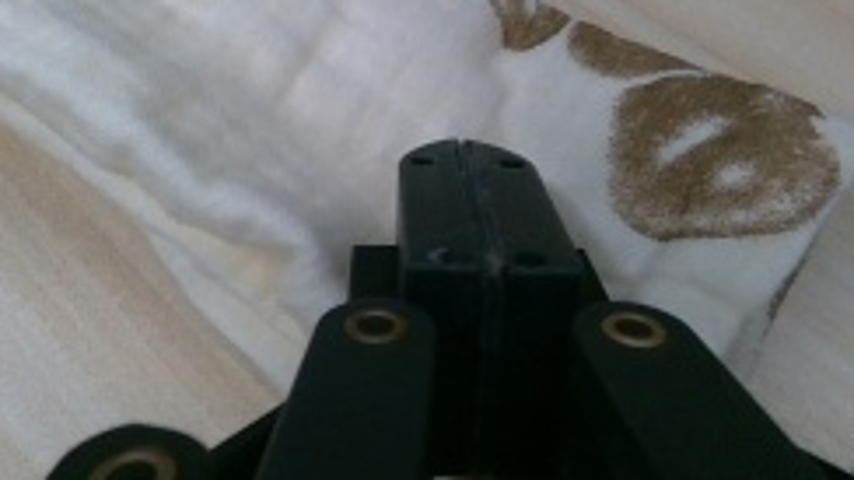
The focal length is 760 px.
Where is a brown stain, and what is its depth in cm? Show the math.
Pixel: (736, 183)
Edges: (614, 161), (834, 151)
Size in pixels = √((834 − 614)² + (161 − 151)²) = 220 px
True size ≈ 2.7 cm
Depth = focal length × true size / size in pixels = 760 × 2.7 / 220 = 9.3 cm
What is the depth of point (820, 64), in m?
0.128
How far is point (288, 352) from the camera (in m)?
0.091
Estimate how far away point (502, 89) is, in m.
0.108
